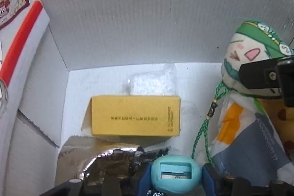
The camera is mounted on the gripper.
In the real world, how wide is the yellow carton seen at column 136, row 116? I need it in centimeters. Number only. -> 3
What's the span of the yellow carton seen at column 136, row 116 along its longest direction? I need it in centimeters. Number only. -> 7
For this image, determine the depth of the small turquoise egg-shaped sharpener seen at column 175, row 175. I need it in centimeters. Number only. -> 15
Order the white cardboard box seen at column 131, row 18 and the yellow carton seen at column 136, row 116 by distance to the camera: which is closest? -> yellow carton
